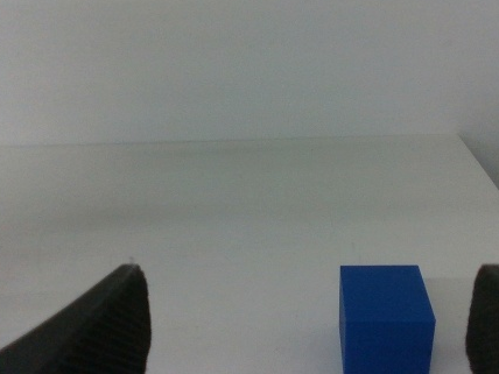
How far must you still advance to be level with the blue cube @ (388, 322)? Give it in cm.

around 14.6 centimeters

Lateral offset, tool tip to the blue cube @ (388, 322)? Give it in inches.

right: 2.1 inches

